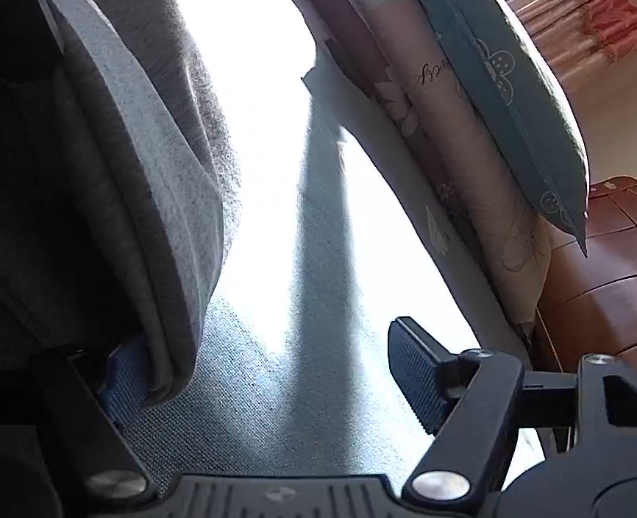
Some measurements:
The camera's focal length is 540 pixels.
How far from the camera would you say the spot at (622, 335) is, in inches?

Depth: 43.6 inches.

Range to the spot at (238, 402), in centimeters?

Around 21.6 centimeters.

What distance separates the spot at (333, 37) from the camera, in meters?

Approximately 0.918 meters.

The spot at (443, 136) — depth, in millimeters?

I'd say 1033 millimeters.

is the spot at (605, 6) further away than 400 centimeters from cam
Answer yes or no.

No.

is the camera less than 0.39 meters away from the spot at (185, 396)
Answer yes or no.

Yes.

